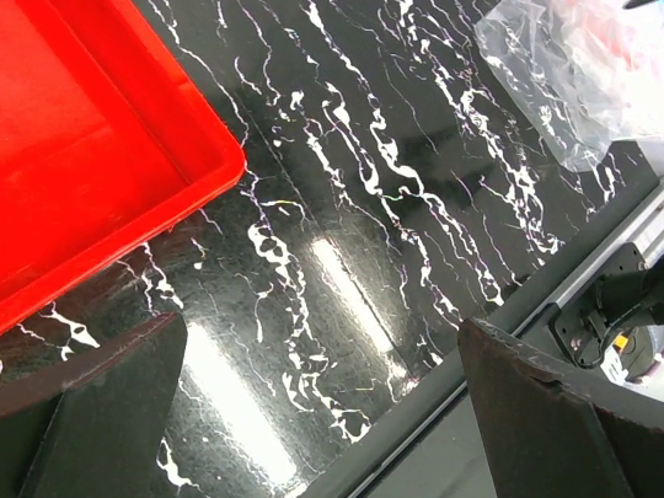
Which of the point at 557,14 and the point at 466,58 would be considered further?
the point at 557,14

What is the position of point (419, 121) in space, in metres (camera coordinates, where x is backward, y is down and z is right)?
(-0.520, -0.137, 0.094)

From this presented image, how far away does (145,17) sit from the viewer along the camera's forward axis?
414 millimetres

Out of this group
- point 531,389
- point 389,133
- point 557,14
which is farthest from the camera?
point 557,14

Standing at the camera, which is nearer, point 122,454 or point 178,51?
point 122,454

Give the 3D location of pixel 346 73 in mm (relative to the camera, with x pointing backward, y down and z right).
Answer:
(-493, -179, 14)

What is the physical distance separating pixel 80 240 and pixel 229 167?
4.91 inches

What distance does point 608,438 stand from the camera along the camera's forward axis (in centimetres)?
7.2

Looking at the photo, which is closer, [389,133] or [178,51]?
[178,51]

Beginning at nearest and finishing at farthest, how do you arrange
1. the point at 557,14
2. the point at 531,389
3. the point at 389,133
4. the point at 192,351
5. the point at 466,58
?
the point at 531,389 → the point at 192,351 → the point at 389,133 → the point at 466,58 → the point at 557,14

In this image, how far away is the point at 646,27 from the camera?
0.679m

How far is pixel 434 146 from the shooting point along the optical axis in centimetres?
52.0

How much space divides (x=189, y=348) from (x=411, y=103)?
0.341 m

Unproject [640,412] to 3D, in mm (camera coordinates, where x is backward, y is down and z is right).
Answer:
(-75, 26, 49)

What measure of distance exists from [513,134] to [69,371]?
57.9 cm

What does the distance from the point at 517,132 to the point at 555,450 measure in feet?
1.827

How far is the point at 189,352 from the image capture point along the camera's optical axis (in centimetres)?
36.2

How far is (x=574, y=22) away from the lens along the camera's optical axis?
687 mm

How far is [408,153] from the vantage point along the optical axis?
1.647 ft

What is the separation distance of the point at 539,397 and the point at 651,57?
2.589 ft

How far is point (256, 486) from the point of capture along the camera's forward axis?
14.09 inches

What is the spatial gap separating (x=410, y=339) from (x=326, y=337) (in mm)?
86

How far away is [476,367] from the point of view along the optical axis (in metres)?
0.133
